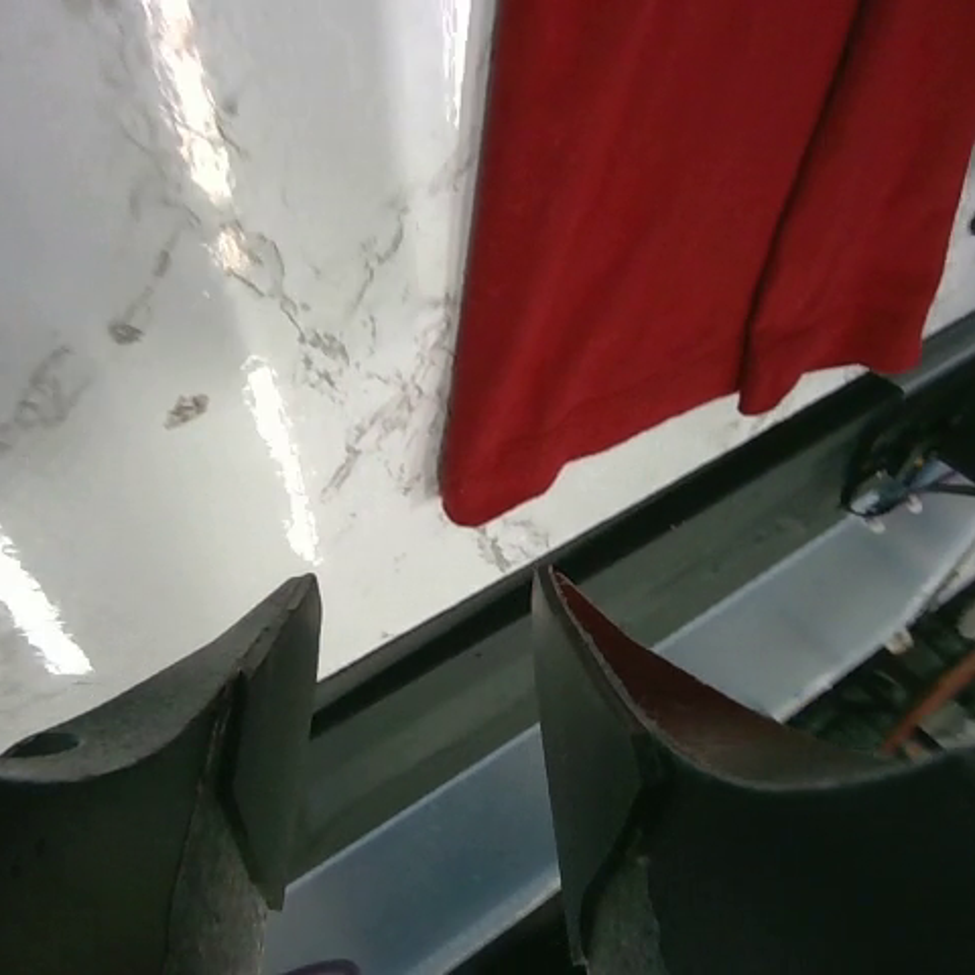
How far should the end effector advance along its axis to be level with the red cloth seen at (x=659, y=131)?
A) 7.9cm
B) 11.4cm
B) 11.4cm

Say whether the arm needs to shift left or right to align with the red cloth seen at (x=659, y=131).
A) left
B) right
B) right

